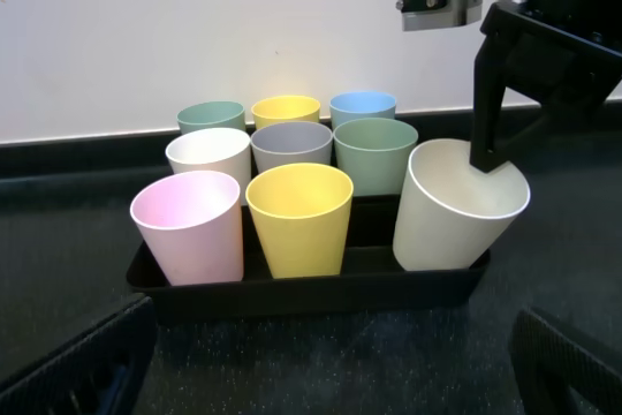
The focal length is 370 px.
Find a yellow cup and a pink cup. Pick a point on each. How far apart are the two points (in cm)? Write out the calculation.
Yellow cup: at (300, 194), depth ≈ 29.4 cm
Pink cup: at (184, 209), depth ≈ 28.9 cm
Offset in the image plane ≈ 9.0 cm
Depth offset = 29.4 − 28.9 = 0.5 cm
Distance = √(offset in the image plane² + depth offset²) = √(9.0² + 0.5²) = 9.0 cm
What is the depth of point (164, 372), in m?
0.24
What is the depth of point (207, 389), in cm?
23.1
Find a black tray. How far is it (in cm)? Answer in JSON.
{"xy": [373, 286], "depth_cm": 25.5}
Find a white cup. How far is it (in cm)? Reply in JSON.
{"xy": [455, 186], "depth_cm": 26.8}
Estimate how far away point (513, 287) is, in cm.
29.1
